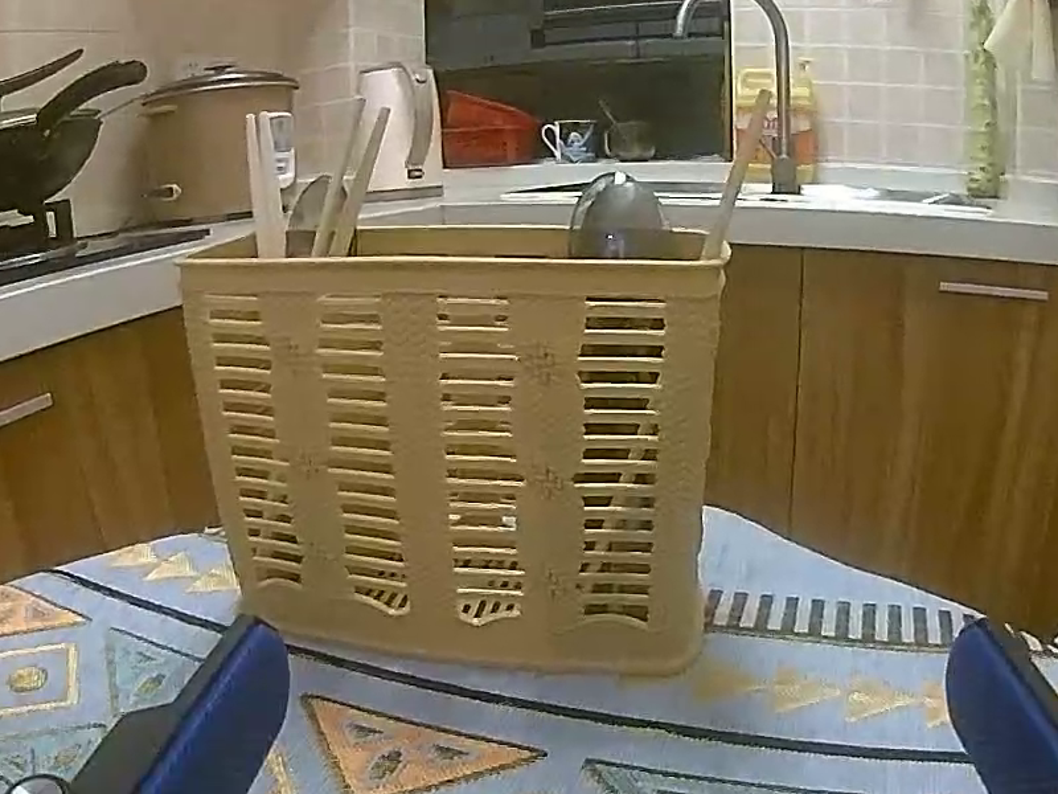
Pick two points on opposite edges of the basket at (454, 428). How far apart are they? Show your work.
Actual span ≈ 16.5 cm
Edges: (435, 657), (455, 225)
Span in pixels = √((455 − 435)² + (657 − 225)²) = 432 px
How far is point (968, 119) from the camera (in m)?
1.36
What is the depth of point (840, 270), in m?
0.99
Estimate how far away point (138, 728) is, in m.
0.08
